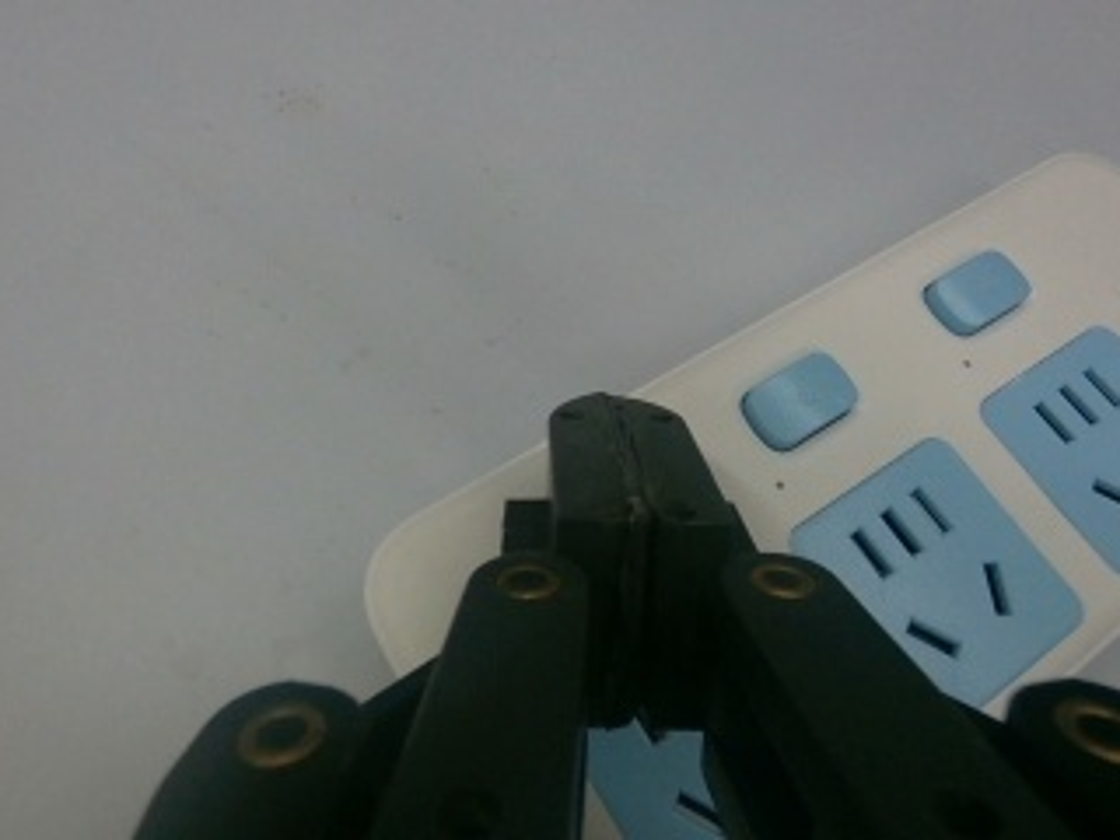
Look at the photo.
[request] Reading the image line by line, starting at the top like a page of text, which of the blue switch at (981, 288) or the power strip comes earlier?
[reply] the blue switch
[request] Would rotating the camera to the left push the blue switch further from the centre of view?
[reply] yes
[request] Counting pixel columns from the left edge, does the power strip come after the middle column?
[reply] yes
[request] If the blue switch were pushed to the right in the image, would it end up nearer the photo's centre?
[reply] no
